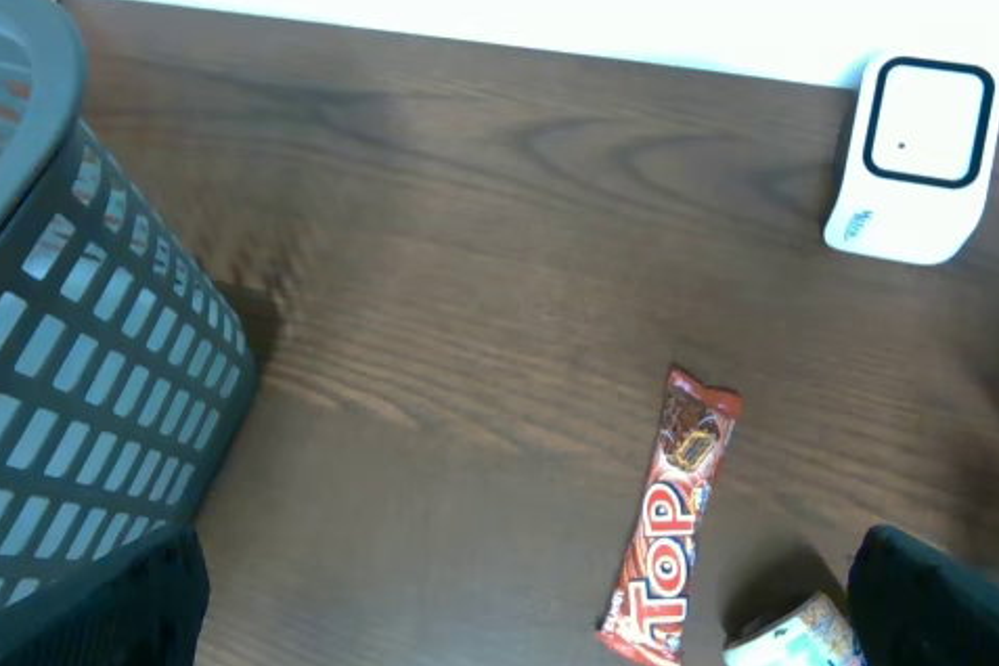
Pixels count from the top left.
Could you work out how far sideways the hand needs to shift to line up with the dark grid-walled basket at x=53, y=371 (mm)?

205 mm to the left

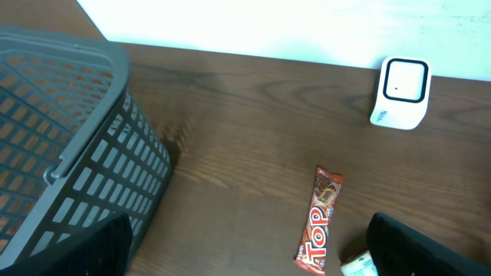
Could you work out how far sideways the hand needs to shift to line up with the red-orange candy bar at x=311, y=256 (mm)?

106 mm to the right

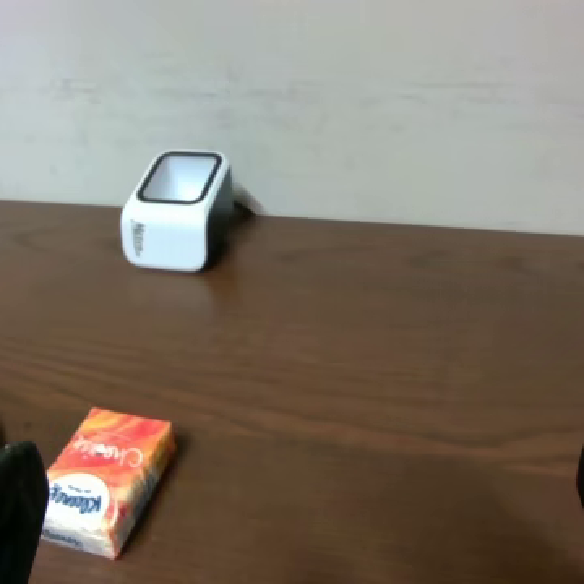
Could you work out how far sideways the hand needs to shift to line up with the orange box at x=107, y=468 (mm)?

103 mm to the left

